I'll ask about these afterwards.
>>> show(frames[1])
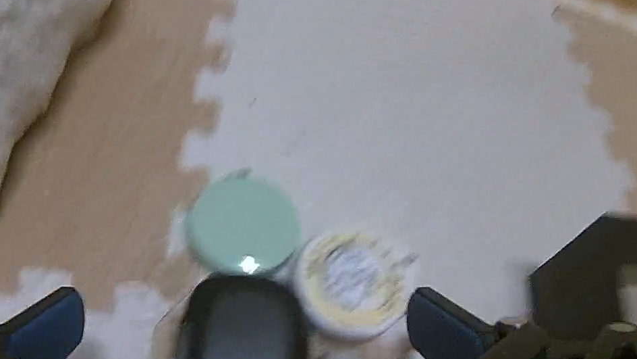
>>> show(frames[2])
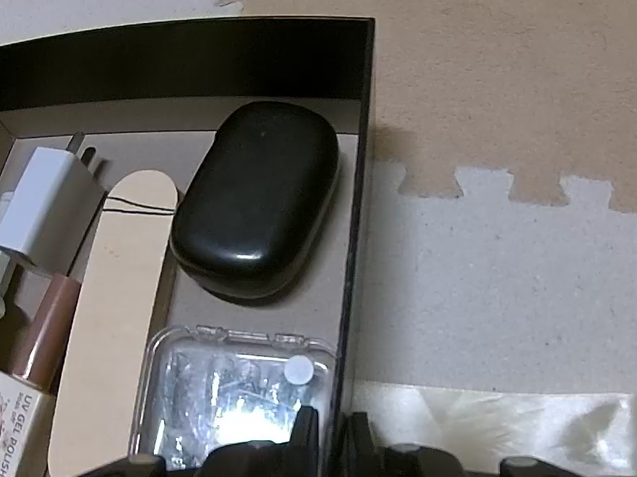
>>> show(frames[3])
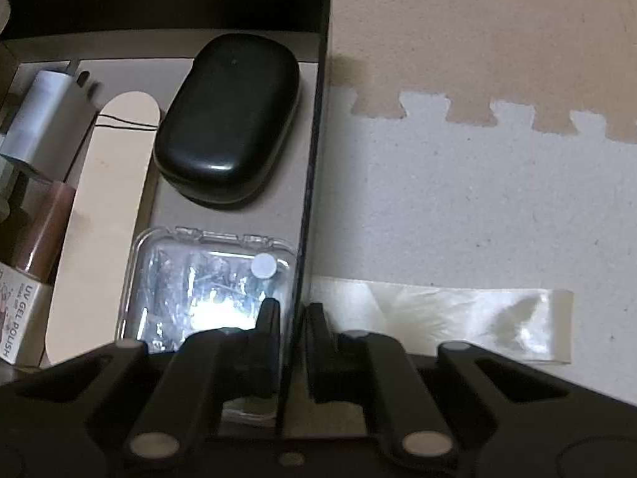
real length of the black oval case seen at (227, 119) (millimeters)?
79

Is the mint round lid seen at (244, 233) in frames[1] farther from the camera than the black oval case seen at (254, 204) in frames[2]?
yes

